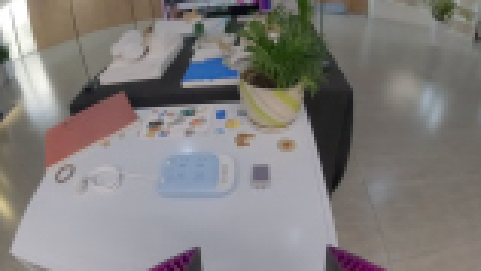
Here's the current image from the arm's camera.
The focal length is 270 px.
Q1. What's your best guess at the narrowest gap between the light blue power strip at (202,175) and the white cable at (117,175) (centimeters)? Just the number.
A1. 10.9

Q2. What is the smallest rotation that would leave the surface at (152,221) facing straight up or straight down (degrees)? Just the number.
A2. 0

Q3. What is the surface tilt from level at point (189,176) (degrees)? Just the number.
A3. 7

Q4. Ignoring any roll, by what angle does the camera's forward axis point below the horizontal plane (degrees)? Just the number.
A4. 37

